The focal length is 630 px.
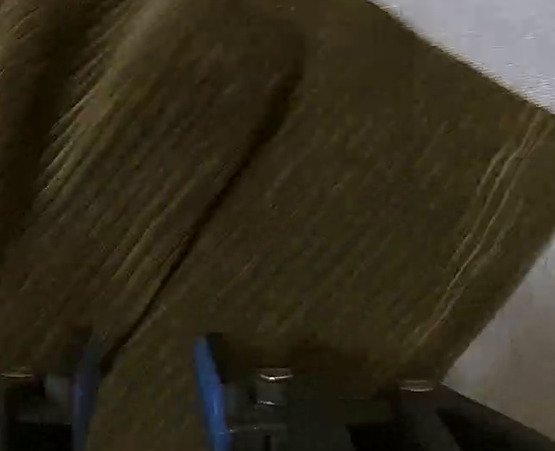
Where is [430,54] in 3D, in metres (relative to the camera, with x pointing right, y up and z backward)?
(0.063, 0.067, -0.243)

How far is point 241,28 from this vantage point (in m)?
0.237

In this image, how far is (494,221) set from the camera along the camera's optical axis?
218 millimetres

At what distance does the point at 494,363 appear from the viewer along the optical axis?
0.207 metres

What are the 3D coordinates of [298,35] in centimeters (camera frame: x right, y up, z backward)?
(1.0, 7.4, -24.2)

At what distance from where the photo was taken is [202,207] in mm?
205

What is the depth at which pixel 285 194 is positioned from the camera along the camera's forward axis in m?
0.214

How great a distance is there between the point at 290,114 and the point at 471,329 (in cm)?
9.9

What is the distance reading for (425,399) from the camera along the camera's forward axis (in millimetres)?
93

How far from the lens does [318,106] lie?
0.757 feet

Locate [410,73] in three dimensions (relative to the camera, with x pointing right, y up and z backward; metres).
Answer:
(0.053, 0.057, -0.238)

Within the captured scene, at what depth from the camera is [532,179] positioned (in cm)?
22.1

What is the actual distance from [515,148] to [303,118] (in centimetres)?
8.0

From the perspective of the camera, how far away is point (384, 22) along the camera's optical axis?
0.820 ft
